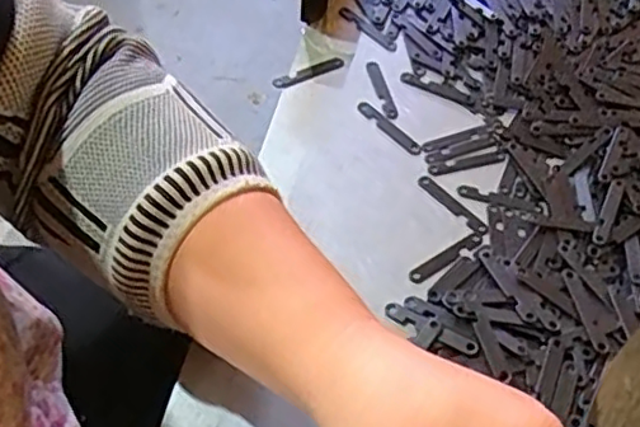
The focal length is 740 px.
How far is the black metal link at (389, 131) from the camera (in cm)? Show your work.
Edge pixels: (358, 103), (419, 153)
True size ≈ 4.9 cm
Size in the image = √((419 − 358)² + (153 − 103)²) = 79 px
Depth = focal length × true size / size in the image = 740 × 4.9 / 79 = 45.9 cm
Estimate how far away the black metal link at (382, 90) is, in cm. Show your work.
Edge pixels: (369, 62), (394, 119)
True size ≈ 4.1 cm
Size in the image = √((394 − 369)² + (119 − 62)²) = 62 px
Depth = focal length × true size / size in the image = 740 × 4.1 / 62 = 48.9 cm
